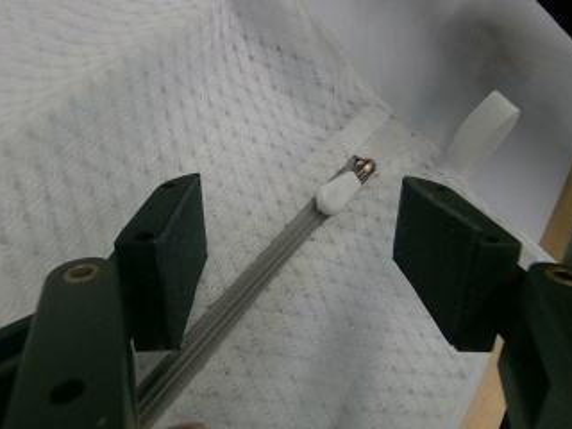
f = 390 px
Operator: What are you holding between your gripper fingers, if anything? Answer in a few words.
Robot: Nothing at the moment
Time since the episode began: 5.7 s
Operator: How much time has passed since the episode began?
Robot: 5.7 s have passed since the episode began.
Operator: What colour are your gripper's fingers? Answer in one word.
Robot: Black
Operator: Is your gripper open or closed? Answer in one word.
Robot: Open
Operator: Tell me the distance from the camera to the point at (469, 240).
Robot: 0.080 metres
